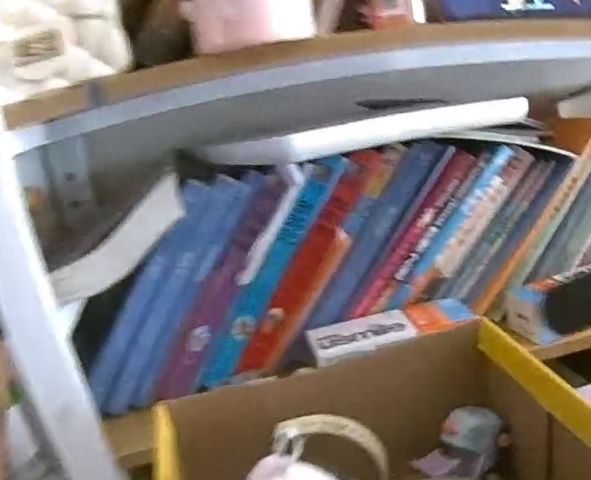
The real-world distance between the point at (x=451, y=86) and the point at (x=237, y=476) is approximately 50.8 centimeters.
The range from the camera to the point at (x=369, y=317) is 55.6 centimeters.
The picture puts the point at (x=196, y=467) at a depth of 40.9 centimeters.
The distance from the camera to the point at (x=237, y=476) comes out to 41.6 centimeters.
